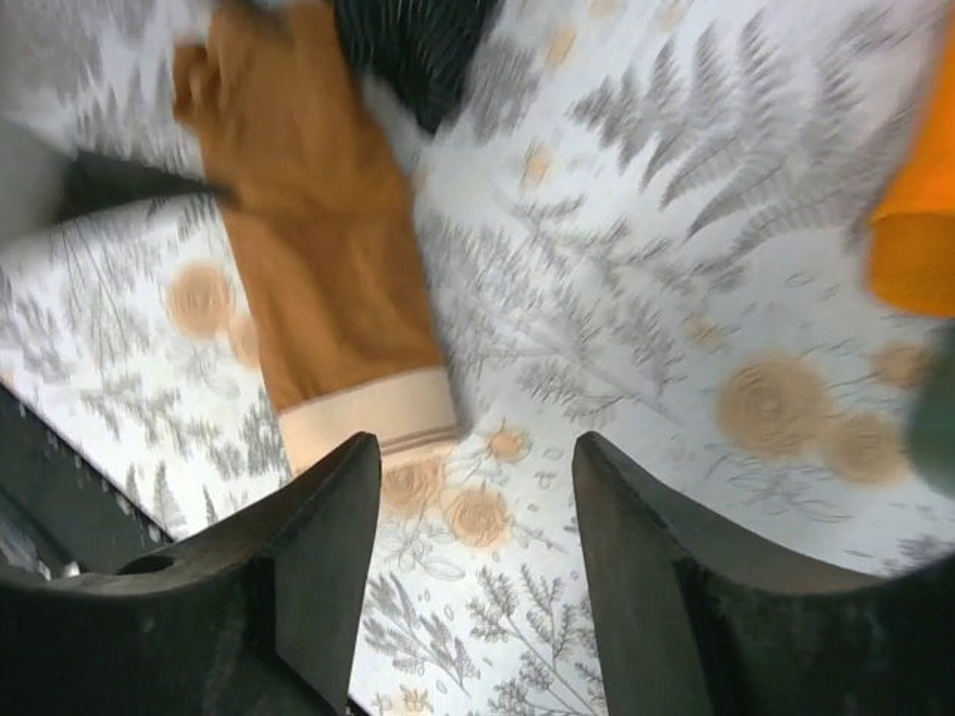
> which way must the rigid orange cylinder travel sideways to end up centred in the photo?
left
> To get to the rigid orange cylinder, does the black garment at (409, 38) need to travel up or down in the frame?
down
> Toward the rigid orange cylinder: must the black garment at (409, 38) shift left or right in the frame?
right
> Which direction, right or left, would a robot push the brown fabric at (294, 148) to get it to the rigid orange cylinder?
right
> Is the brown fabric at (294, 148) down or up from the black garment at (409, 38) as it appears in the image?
down
